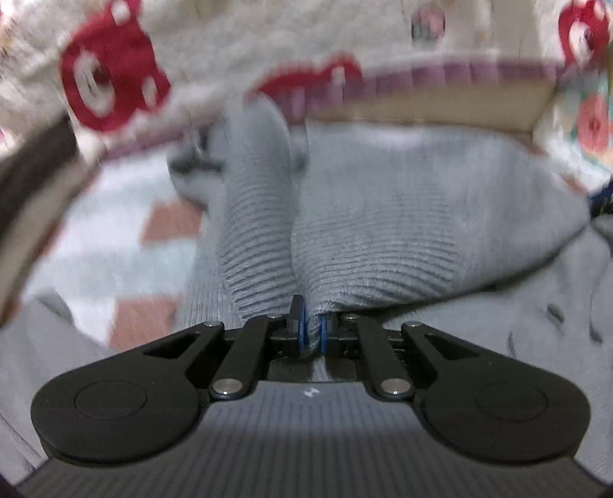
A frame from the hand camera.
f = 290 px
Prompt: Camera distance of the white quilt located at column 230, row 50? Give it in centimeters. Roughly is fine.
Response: 34 centimeters.

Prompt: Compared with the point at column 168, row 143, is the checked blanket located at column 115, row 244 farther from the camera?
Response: No.

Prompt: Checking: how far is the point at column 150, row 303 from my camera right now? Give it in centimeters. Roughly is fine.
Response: 19 centimeters.

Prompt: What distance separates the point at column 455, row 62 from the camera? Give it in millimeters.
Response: 365 millimeters.

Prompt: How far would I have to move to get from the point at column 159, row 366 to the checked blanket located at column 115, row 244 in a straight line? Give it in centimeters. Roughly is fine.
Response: 24 centimeters.

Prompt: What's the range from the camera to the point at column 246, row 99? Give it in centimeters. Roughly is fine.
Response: 39 centimeters.

